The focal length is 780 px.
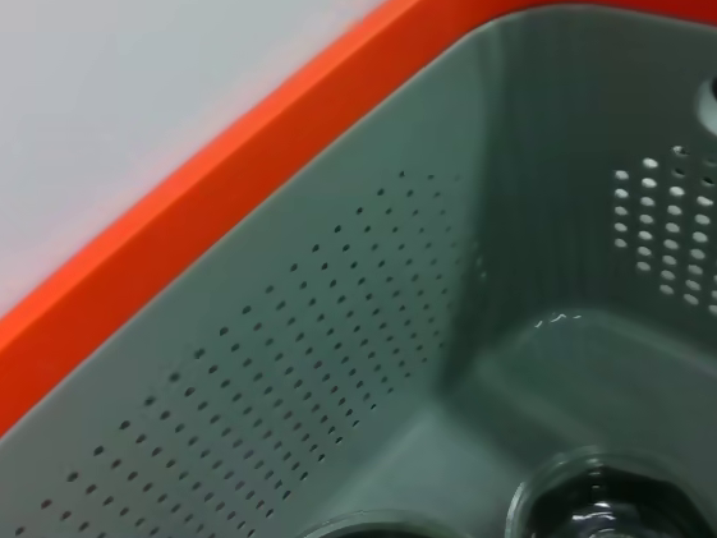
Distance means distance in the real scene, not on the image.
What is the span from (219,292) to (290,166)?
0.045 m

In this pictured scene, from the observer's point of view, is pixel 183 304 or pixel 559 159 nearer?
pixel 183 304

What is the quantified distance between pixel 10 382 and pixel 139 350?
3.7 centimetres

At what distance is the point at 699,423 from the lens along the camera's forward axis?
0.332 meters

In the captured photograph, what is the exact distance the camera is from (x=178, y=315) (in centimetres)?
23.5

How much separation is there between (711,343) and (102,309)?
0.835 feet

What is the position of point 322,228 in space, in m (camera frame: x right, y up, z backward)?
(-0.012, 0.014, -0.261)

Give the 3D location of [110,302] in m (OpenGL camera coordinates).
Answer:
(-0.068, -0.009, -0.215)

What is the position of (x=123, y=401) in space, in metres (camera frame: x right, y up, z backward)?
(-0.071, -0.040, -0.236)

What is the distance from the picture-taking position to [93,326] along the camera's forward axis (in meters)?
0.215

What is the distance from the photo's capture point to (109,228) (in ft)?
0.700

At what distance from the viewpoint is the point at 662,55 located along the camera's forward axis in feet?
0.804

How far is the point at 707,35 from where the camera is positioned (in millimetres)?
230

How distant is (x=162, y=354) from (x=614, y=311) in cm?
21.9

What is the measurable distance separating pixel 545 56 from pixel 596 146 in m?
0.043

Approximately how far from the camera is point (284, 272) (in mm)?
259

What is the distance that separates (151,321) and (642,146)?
18.0cm

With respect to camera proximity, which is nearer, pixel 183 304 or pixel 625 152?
pixel 183 304

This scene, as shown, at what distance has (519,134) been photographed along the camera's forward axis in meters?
0.300

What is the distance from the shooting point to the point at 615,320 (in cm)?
36.8
